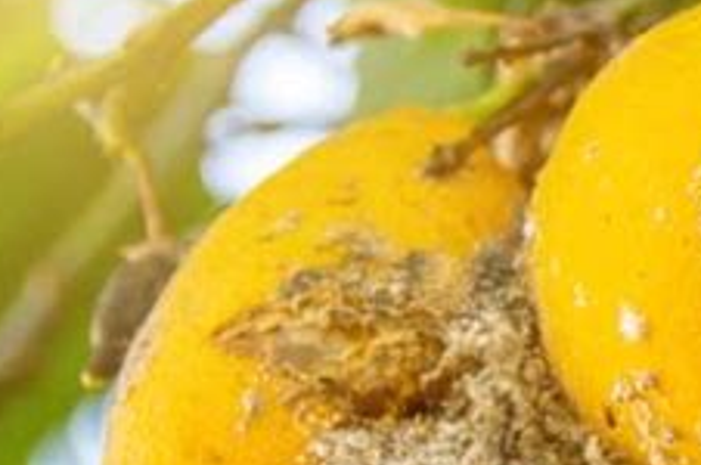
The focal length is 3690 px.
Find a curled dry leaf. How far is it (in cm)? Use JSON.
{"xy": [410, 20], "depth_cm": 50.0}
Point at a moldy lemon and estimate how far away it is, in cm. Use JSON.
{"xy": [271, 410], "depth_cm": 45.8}
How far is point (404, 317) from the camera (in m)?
0.470
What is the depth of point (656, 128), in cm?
44.7
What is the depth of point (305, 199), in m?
0.478
